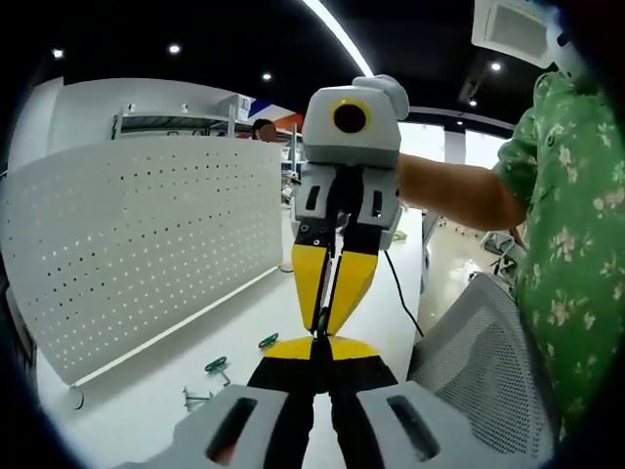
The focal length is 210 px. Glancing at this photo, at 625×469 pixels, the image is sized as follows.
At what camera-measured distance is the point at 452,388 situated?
0.559 ft

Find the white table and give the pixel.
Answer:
[146, 409]

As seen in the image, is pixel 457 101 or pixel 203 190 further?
pixel 457 101

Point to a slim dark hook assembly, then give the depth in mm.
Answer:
(322, 327), 100 mm

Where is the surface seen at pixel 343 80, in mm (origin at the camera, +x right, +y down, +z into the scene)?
(499, -3102, 3147)

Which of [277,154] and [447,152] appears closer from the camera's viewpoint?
[277,154]

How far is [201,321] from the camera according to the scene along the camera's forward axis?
0.363 metres

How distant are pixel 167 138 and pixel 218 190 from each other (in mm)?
162

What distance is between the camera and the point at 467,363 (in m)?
0.179

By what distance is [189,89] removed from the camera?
196.7 cm

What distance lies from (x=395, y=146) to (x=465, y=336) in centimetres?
26.8

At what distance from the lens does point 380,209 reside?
134 mm

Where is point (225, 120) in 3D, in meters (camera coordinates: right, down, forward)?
(-1.213, -1.553, 2.186)

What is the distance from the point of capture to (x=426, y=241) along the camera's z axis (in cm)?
89.9

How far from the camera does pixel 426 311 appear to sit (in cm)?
161.8

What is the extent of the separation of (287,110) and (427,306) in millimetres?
4564

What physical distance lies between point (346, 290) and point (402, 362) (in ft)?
0.927

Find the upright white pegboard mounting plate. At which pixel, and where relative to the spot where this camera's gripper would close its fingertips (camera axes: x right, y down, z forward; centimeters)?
[146, 244], offset (-29.1, -4.1, 14.1)

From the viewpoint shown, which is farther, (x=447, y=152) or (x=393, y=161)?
(x=447, y=152)

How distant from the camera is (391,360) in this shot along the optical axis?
291 mm
